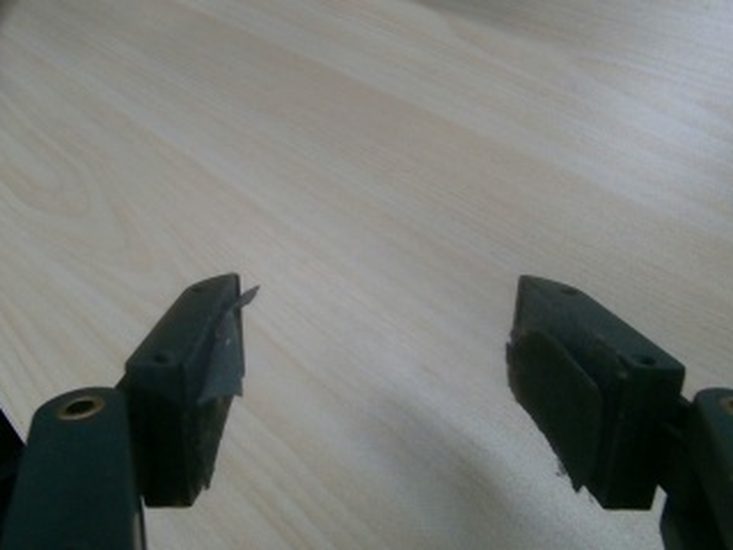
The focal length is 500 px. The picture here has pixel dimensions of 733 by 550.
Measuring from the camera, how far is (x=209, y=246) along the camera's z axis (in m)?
0.182

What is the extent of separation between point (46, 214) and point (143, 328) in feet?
0.258

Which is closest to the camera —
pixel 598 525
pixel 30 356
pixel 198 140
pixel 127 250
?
pixel 598 525

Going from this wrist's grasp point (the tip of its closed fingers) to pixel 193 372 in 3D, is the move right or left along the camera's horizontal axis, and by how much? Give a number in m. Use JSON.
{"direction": "left", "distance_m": 0.025}

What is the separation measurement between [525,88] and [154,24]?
205mm

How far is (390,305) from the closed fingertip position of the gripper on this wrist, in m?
0.051

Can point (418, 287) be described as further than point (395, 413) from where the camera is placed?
Yes

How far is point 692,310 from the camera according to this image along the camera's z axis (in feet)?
0.512

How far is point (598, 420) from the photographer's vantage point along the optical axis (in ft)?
0.243

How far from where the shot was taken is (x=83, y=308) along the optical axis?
0.557 feet

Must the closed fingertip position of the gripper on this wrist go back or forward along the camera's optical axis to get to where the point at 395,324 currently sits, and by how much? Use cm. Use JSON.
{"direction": "forward", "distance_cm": 4.7}

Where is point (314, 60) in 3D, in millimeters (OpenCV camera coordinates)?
(-25, -105, 241)

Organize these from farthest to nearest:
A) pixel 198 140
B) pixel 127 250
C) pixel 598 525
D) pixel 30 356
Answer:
1. pixel 198 140
2. pixel 127 250
3. pixel 30 356
4. pixel 598 525

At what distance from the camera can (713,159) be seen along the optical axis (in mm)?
189

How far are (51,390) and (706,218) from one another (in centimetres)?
22.3

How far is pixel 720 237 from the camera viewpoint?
0.170m

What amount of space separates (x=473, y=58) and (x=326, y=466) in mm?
190

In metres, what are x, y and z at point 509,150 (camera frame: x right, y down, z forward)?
(0.055, -0.049, 0.198)

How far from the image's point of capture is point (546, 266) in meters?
0.168

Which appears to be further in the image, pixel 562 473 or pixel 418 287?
pixel 418 287

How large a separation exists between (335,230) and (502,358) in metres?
0.073

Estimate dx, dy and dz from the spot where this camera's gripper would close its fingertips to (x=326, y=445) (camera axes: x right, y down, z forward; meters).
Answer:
(-0.012, 0.042, 0.027)

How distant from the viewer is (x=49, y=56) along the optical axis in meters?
0.263

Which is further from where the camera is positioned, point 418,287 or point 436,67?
point 436,67

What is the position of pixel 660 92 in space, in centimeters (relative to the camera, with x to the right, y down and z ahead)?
(11.9, -7.4, 21.0)

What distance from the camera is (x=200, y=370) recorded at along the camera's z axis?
72 millimetres

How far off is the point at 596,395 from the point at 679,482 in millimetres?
14
